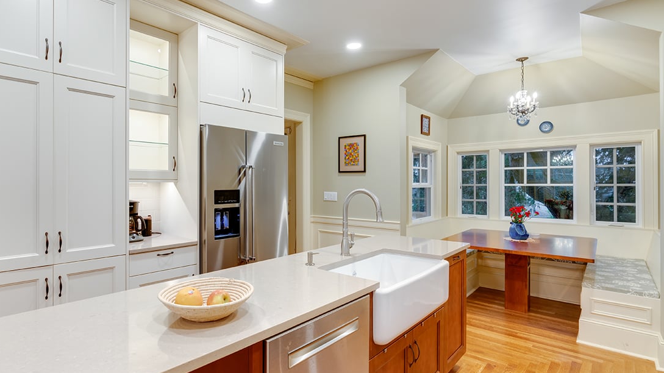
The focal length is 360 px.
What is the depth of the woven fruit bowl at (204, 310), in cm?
114.0
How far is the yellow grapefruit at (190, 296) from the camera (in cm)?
107.2
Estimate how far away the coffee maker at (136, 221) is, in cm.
274.6
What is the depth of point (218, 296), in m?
1.080
